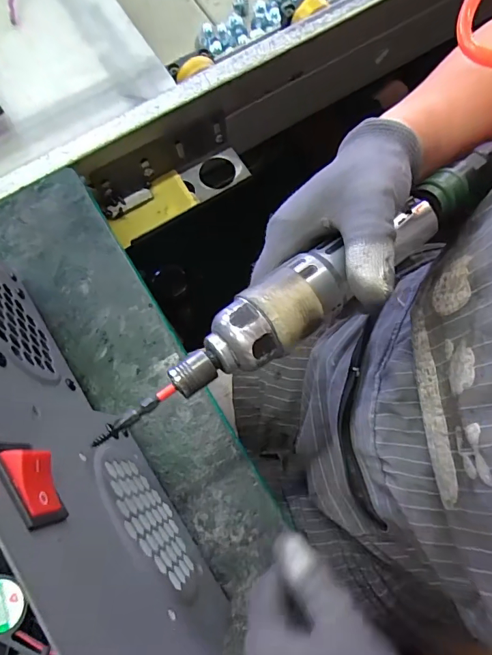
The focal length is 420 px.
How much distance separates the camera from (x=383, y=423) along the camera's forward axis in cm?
32.0

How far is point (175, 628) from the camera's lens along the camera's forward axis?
175mm

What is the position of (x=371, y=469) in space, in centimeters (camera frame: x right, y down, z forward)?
(9.9, 11.2, 32.3)

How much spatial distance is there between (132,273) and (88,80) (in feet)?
0.710

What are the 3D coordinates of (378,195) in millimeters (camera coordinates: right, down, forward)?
(66, -66, 214)

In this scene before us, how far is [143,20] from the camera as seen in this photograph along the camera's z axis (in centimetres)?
54.6

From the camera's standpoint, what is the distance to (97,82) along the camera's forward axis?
16.92 inches

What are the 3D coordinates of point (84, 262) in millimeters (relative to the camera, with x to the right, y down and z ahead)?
(-134, -54, 362)

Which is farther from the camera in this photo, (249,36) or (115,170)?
(249,36)

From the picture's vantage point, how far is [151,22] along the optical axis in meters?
0.549

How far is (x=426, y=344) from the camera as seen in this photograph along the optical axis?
0.285m

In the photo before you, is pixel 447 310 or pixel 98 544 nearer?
pixel 98 544

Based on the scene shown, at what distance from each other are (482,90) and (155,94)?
28.3cm

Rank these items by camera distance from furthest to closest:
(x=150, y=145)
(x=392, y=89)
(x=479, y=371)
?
(x=392, y=89)
(x=150, y=145)
(x=479, y=371)

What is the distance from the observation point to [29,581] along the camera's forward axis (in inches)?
4.54

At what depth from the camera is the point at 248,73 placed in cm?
42.2

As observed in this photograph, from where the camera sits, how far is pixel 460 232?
293mm

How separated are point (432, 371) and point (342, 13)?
0.369 m

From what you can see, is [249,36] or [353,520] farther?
[249,36]

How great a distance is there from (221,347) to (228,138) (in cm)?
33.9

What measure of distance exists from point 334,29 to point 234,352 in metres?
0.387

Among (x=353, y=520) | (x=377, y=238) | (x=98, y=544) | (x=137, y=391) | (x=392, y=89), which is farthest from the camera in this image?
(x=392, y=89)

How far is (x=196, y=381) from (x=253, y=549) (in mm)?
154
